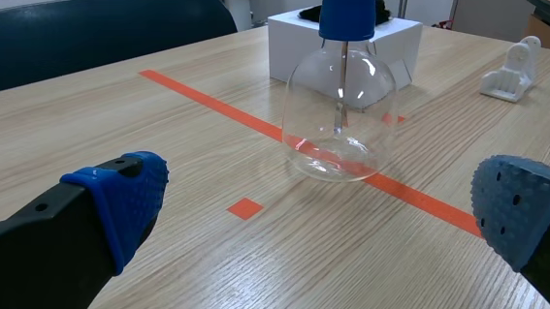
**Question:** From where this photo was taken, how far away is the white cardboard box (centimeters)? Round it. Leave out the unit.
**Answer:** 46

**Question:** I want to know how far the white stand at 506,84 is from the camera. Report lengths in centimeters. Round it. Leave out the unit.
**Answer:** 46

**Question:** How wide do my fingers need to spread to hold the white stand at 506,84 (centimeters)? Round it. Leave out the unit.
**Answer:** 4

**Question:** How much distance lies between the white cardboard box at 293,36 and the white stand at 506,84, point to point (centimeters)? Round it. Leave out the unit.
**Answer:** 27

